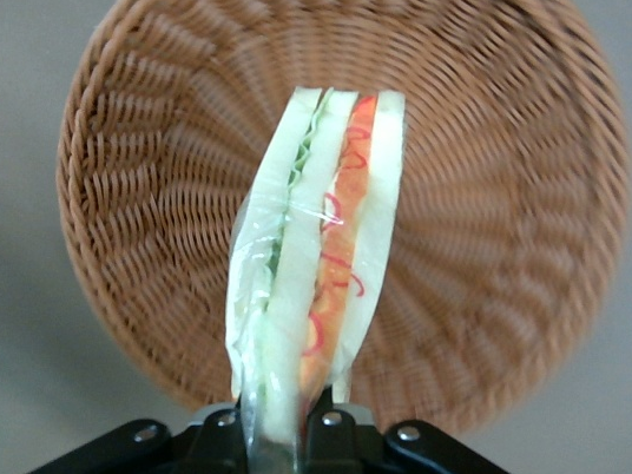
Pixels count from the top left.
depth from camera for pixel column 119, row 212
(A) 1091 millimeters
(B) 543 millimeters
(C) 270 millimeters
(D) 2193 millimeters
(C) 270 millimeters
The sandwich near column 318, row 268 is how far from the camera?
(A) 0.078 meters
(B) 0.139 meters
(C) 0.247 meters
(B) 0.139 meters
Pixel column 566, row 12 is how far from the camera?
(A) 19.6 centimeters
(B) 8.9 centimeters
(A) 19.6 centimeters
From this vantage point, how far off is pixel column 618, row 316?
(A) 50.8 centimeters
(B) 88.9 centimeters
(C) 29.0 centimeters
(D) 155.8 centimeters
(C) 29.0 centimeters
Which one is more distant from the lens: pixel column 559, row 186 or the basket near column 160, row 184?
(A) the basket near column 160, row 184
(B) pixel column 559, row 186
(A) the basket near column 160, row 184
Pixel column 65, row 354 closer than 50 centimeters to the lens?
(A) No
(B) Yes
(B) Yes
